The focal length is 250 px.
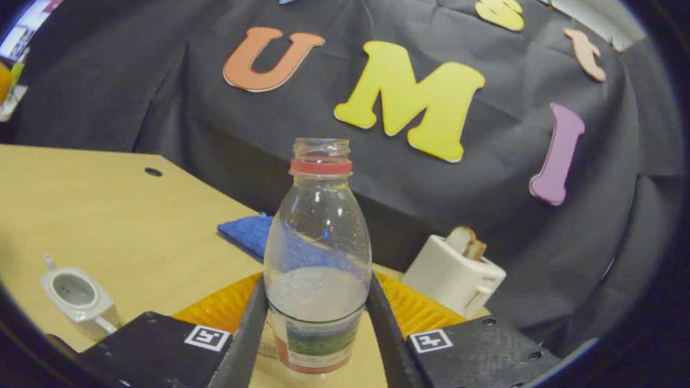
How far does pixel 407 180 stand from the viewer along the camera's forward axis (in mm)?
594

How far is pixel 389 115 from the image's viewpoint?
60.0cm

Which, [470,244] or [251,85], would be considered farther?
[251,85]

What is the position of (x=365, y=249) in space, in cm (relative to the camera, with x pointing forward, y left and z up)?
(12.0, -1.1, -3.2)

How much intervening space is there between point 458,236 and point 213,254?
49.7 cm

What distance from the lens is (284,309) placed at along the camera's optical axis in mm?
108

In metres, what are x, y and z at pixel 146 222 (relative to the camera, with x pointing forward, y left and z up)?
(0.328, 0.359, -0.073)

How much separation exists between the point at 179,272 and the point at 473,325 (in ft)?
1.162

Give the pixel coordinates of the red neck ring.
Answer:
(321, 167)

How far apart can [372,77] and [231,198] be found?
1.989 ft

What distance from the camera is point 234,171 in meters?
0.699

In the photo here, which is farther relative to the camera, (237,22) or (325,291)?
(237,22)

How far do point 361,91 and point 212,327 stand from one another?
26.50 inches

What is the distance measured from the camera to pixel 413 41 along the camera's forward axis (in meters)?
0.586

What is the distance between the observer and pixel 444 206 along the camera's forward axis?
0.577 metres

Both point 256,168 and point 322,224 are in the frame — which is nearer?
point 322,224

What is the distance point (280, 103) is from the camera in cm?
66.5

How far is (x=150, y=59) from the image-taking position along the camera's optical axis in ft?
2.099
